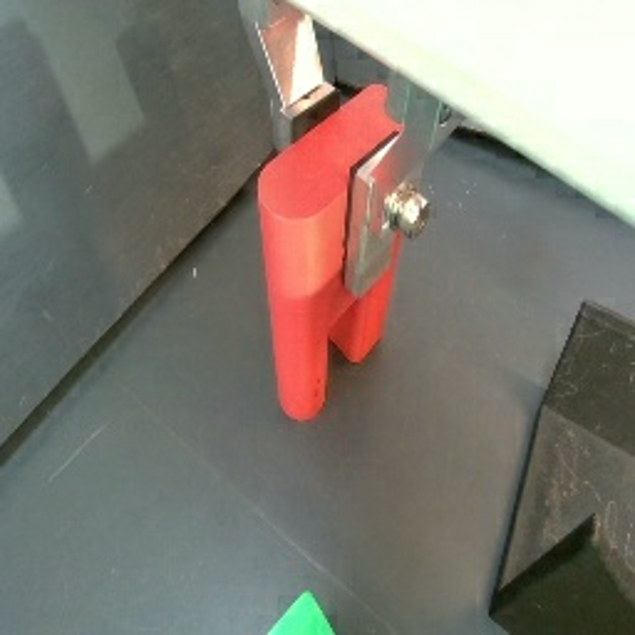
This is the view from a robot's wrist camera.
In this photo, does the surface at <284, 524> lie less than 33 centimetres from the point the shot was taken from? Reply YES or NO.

YES

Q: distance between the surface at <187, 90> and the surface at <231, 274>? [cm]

9.6 centimetres

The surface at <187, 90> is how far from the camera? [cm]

25.0 centimetres

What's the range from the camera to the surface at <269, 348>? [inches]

8.4 inches

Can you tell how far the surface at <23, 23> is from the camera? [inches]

7.8 inches

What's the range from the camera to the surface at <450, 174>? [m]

0.277 metres

